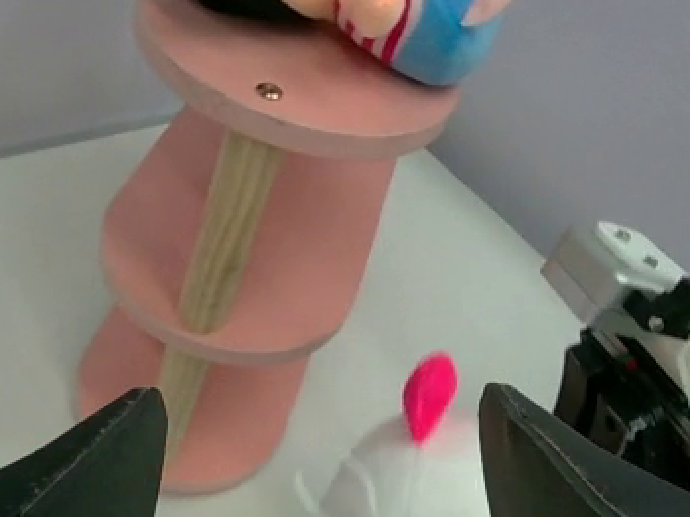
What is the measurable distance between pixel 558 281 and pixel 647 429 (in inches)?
2.70

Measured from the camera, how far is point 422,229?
94.4 cm

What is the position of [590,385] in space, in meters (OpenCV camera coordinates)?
(0.106, 0.055, 0.333)

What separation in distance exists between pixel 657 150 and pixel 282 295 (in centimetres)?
56.0

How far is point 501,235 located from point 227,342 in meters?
0.591

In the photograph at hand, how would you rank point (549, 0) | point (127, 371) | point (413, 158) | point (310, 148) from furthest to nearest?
point (413, 158) → point (549, 0) → point (127, 371) → point (310, 148)

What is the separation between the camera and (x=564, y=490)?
0.311 feet

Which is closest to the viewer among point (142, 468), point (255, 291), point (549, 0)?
point (142, 468)

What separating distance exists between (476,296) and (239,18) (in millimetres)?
551

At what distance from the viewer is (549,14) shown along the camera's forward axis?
93.5 centimetres

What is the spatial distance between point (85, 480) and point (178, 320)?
1.226 ft

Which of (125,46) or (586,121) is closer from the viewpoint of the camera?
(125,46)

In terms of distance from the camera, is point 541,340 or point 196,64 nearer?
point 196,64

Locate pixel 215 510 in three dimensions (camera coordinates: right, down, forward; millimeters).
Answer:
(-102, 198, 593)

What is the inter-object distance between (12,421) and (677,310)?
1.644ft

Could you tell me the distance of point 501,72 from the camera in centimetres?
100.1

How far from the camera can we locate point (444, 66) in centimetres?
39.3

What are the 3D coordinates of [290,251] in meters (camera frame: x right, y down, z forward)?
(-0.039, -0.004, 0.545)

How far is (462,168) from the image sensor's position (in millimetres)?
1076

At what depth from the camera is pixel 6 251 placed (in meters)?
0.706

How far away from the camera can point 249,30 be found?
15.70 inches

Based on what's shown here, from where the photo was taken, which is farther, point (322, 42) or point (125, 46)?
point (125, 46)

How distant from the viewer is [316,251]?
553 mm
